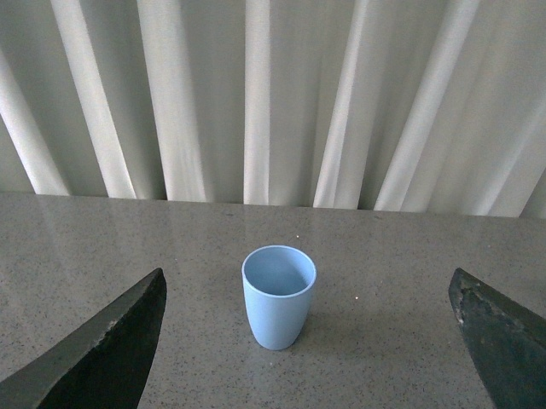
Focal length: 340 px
Could you work out the distance between the point at (36, 125) and the point at (124, 200)? Use inches.
Approximately 7.8 inches.
How far from the camera would you say the point at (36, 125) is? Use inches.
Approximately 23.7 inches.
Determine the additional camera distance of the point at (261, 45) over the point at (247, 273). Use inches.
Approximately 4.4 inches.
Distance of the point at (124, 200) from camera < 15 inches? (Y/N)
N.
which is nearer, the point at (120, 248) or the point at (431, 203)
The point at (120, 248).
Give the depth of the point at (89, 224) relative to the camera. Use inches.
Approximately 23.7 inches.
Can you measure the point at (120, 248) to the point at (247, 273)? Use inches.
Approximately 10.9 inches.
Estimate the true distance between the point at (89, 224) and the point at (431, 203). Use inches.
Approximately 25.4 inches.
